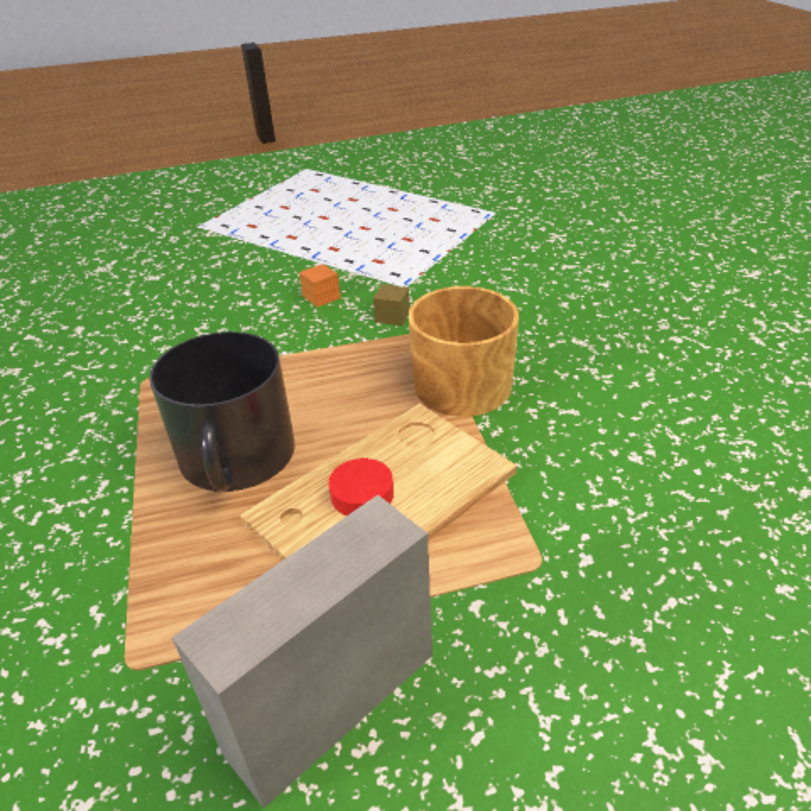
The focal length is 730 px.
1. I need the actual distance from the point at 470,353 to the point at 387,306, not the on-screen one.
169 mm
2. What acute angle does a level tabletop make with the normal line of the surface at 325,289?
1°
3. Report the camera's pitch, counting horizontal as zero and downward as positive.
39°
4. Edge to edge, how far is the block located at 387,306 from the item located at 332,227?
44 mm
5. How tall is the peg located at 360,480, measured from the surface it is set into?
15 mm
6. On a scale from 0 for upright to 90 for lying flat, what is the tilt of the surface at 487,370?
2°
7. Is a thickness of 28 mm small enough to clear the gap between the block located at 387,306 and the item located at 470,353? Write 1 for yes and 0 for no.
1
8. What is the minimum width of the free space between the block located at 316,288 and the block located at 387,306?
50 mm
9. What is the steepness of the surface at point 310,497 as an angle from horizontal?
0°
